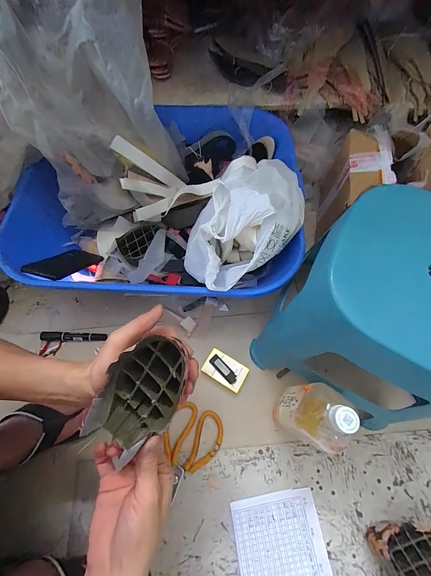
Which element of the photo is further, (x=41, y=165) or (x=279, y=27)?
(x=279, y=27)

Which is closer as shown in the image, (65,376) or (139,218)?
(65,376)

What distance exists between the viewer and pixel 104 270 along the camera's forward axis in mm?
593

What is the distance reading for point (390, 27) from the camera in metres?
0.736

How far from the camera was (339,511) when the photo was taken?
1.463 ft

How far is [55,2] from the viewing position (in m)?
0.438

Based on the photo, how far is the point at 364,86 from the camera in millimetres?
669

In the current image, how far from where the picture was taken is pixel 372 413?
0.425 m

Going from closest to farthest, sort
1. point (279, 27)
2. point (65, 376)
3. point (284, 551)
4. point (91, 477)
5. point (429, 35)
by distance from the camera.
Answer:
point (65, 376), point (284, 551), point (91, 477), point (279, 27), point (429, 35)

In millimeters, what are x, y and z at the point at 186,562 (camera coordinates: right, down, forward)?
(-49, 463, 420)

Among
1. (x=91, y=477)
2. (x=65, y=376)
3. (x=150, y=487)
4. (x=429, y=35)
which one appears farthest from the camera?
(x=429, y=35)

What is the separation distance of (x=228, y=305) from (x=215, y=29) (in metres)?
0.826

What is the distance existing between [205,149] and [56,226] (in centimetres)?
40.9

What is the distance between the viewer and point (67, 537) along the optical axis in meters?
0.430

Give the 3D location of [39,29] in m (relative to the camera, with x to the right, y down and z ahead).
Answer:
(-0.318, -0.467, 0.450)

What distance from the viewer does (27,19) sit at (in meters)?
0.440

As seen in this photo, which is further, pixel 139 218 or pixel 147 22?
pixel 147 22

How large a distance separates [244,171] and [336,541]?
66.2 centimetres

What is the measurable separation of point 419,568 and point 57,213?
0.920m

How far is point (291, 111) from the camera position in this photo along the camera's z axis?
27.34 inches

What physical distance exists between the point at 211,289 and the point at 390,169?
18.28 inches

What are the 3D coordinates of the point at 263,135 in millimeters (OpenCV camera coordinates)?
(125, -395, 646)

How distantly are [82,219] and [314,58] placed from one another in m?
0.750
